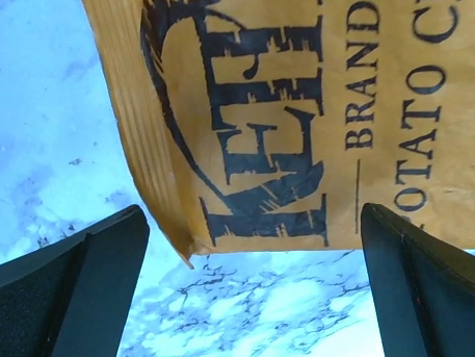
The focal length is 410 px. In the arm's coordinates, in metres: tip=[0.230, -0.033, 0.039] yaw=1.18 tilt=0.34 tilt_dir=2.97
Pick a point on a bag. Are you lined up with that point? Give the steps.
Bag: pixel (312, 62)
Spot straight below the gripper: (257, 188)
Error right in the image ≈ 0.019 m
Error up in the image ≈ 0.052 m
Image right, in the arm's axes = (cos(yaw), sin(yaw)) = (cos(1.18), sin(1.18)) = (0.381, 0.925)
Image up, in the arm's axes = (-sin(yaw), cos(yaw)) = (-0.925, 0.381)
Move = error right × image right + error up × image up = 0.019 × (0.381, 0.925) + 0.052 × (-0.925, 0.381) = (-0.041, 0.037) m
Target = tip + move = (0.230, -0.033) + (-0.041, 0.037) = (0.189, 0.004) m
Length of the move = √((-0.041)² + 0.037²) = 0.055 m
Lined up (within 0.02 m)? 0.055 ≥ 0.02, so no
